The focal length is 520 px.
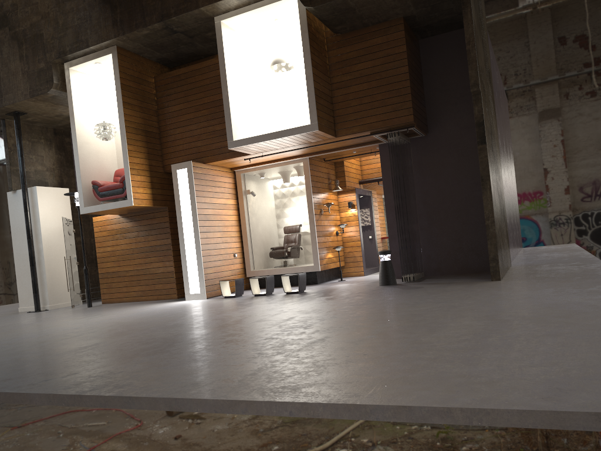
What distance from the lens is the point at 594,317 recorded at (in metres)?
4.70

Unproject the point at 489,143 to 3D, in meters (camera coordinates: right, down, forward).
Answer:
(3.42, -1.95, 9.40)

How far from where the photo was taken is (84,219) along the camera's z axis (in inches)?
615

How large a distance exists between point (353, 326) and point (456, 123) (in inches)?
270

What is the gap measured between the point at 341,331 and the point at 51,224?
1093 centimetres

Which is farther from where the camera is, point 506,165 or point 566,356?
point 506,165

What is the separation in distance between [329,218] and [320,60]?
4135 mm

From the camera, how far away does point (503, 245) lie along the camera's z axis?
1008 centimetres

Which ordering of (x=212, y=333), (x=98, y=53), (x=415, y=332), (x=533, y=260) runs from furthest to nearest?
(x=533, y=260) → (x=98, y=53) → (x=212, y=333) → (x=415, y=332)

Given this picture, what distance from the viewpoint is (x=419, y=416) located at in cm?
278

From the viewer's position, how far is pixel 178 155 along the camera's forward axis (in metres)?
12.2

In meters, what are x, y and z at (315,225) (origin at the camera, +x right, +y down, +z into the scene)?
(0.35, -0.62, 12.25)

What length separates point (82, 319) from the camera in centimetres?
978

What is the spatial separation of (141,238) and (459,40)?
336 inches

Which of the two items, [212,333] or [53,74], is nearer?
[212,333]

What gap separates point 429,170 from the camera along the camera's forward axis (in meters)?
11.2

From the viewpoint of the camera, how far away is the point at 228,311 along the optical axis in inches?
335

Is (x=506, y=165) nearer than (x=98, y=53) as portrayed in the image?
No

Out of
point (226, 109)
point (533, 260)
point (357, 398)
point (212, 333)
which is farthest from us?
point (533, 260)

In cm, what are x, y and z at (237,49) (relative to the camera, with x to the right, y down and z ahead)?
(-133, -427, 1099)

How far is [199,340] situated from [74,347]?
170 centimetres

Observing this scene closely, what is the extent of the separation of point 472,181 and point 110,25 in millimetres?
8348

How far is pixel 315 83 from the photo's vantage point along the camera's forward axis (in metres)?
9.83
